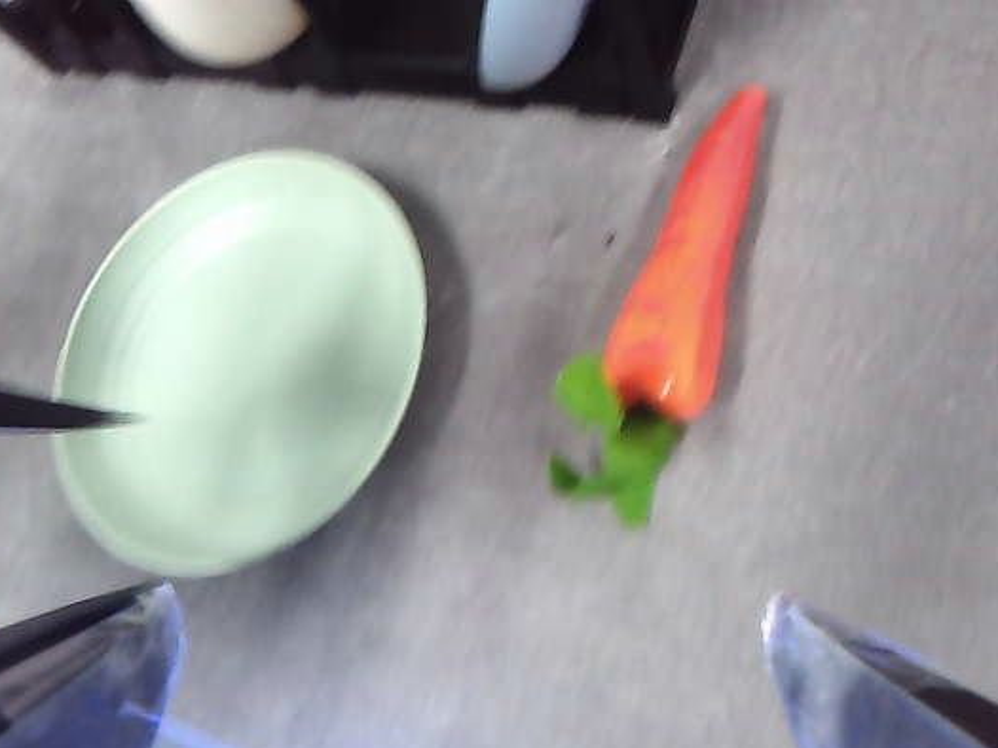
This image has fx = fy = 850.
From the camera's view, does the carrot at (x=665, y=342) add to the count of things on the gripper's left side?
No.
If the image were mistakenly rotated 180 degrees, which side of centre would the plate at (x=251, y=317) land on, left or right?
Right.
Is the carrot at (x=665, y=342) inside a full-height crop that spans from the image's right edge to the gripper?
Yes.
